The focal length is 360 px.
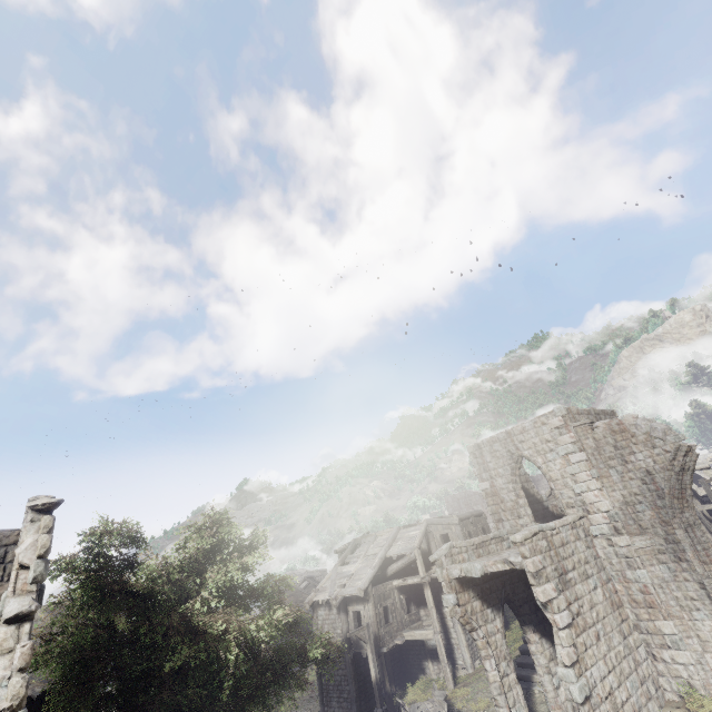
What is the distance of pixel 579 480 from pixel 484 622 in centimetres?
716

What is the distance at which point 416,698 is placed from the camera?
19547mm

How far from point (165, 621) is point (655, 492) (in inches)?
704

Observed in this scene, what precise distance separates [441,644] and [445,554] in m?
10.5

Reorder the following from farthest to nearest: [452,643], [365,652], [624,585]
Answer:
[452,643] > [365,652] > [624,585]

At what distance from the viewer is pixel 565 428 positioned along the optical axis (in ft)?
54.2

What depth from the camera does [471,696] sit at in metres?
18.0

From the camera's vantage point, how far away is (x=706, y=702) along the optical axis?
38.7 feet

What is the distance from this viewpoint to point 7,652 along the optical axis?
586 centimetres

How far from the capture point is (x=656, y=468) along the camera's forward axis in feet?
46.1

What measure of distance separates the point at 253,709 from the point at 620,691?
12.1m

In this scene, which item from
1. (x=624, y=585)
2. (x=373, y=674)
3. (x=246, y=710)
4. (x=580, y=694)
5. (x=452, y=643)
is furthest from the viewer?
(x=452, y=643)

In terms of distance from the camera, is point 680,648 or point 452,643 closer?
point 680,648

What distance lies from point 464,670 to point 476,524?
826 centimetres

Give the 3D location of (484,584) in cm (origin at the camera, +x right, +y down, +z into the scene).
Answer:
(535, 952, 1483)

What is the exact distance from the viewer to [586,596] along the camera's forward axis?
13.1 meters

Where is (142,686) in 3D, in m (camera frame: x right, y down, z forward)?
(-6.05, 9.39, 10.10)

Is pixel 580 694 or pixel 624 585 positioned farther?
pixel 624 585

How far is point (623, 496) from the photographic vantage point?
1479 cm

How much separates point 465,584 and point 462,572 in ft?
3.06

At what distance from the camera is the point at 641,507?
14.3 meters

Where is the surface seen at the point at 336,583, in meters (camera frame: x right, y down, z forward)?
(-1.30, 15.24, 23.84)
